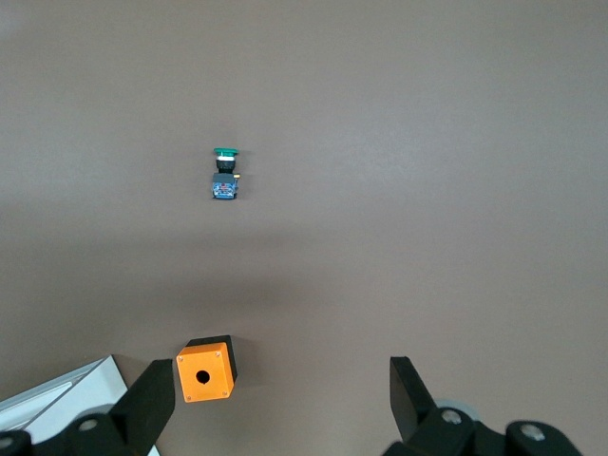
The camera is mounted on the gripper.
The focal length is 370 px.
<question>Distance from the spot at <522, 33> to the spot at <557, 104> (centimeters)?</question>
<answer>11.9 centimeters</answer>
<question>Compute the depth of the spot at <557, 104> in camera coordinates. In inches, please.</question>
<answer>22.0 inches</answer>
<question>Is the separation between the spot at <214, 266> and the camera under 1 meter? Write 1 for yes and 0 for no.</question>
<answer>1</answer>
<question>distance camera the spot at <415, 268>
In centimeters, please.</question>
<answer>59.9 centimeters</answer>
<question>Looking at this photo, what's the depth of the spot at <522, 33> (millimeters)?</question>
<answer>549 millimeters</answer>
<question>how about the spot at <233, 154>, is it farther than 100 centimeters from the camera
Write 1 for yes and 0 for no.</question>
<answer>0</answer>
